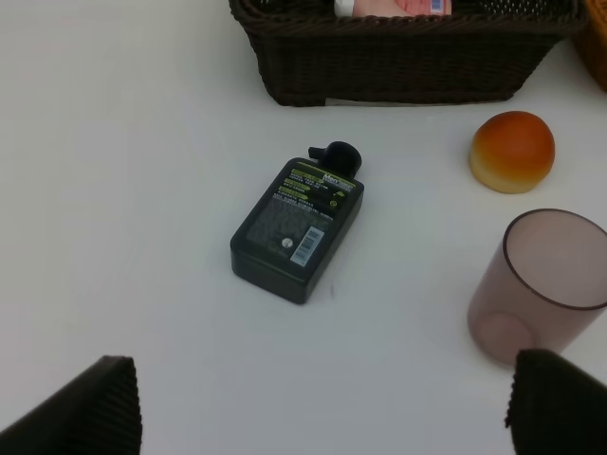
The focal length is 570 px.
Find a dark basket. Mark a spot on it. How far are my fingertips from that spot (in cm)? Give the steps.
Where the fingertips would meet: at (324, 372), depth: about 12.4 cm
Dark basket: at (398, 66), depth: about 49.3 cm
Forward = object depth - fingertip depth = 49.3 - 12.4 = 36.9 cm
Right of the fingertips: about 7.4 cm
Down from the fingertips: about -17.1 cm
Distance = sqrt(forward^2 + right^2 + down^2) = sqrt(36.9^2 + 7.4^2 + (-17.1)^2) = 41.3 cm
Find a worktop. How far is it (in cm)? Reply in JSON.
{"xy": [143, 142], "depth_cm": 49.2}
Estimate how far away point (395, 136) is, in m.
0.516
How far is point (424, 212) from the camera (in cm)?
46.7
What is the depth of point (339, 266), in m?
0.432
